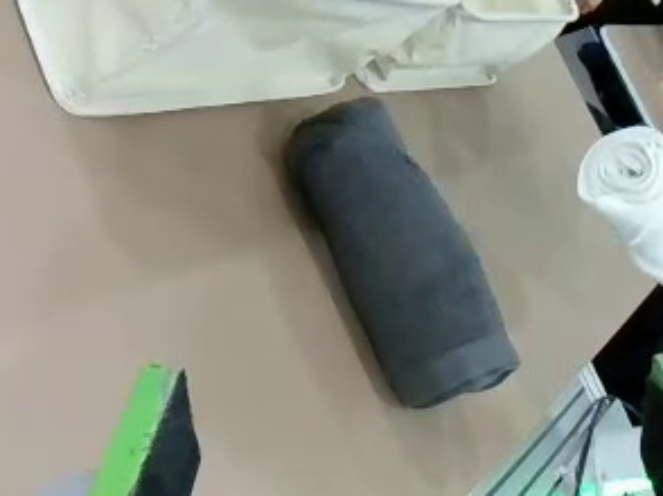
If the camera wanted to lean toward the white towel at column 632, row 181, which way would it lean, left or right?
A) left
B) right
B

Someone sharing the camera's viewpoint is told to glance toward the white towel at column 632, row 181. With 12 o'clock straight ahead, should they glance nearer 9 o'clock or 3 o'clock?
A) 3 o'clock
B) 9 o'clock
A

